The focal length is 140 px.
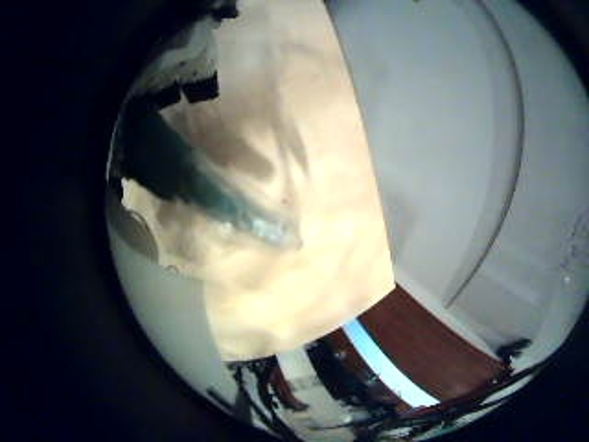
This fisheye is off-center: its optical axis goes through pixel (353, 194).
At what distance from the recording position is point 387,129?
683mm

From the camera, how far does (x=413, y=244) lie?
97.6 cm

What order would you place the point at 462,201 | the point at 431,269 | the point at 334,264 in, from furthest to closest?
the point at 431,269, the point at 462,201, the point at 334,264

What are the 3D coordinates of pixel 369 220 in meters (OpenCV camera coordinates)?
(0.020, 0.032, 0.172)

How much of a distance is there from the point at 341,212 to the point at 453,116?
1.724 ft

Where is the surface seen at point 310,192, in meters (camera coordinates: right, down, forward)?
(-0.039, -0.002, 0.122)

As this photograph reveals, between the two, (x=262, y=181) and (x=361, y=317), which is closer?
(x=262, y=181)

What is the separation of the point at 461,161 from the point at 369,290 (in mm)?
534

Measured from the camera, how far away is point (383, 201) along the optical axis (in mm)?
1061

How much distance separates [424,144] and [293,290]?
0.65 metres

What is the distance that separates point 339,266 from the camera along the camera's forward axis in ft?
0.56

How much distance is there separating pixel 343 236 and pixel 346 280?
8.6 centimetres

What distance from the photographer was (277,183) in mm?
104

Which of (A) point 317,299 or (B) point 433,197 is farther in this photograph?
(B) point 433,197

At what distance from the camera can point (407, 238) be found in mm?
1010

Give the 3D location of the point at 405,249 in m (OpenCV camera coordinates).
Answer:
(0.454, 0.473, 1.101)

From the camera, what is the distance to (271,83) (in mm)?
77

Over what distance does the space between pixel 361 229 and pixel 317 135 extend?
0.12m

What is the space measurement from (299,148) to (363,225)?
11.5 cm

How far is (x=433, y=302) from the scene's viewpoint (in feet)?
3.18

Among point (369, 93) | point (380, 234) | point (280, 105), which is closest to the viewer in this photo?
point (280, 105)

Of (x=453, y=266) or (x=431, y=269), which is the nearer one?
(x=453, y=266)

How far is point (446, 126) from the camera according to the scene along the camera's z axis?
1.378 feet
